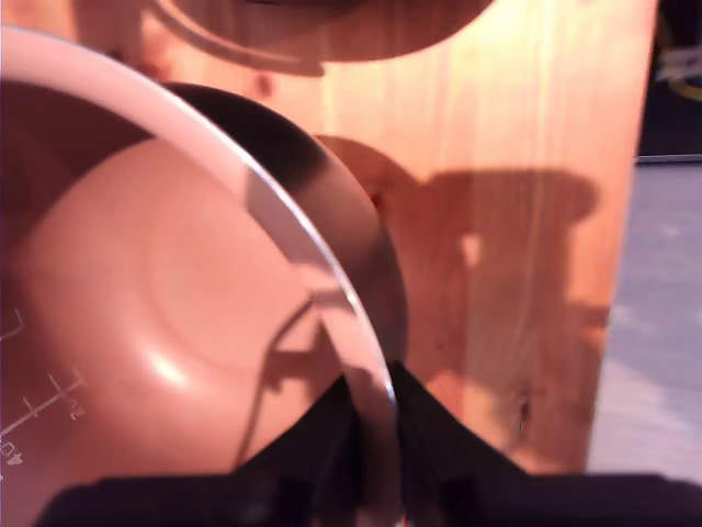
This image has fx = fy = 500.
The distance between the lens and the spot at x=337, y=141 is 13 inches.
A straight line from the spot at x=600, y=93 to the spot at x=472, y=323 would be 6 inches long.
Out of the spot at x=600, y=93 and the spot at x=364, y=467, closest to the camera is the spot at x=364, y=467.
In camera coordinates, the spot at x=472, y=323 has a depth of 14 inches.
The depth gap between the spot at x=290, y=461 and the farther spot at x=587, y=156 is 8 inches.
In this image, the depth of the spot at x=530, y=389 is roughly 14 inches.
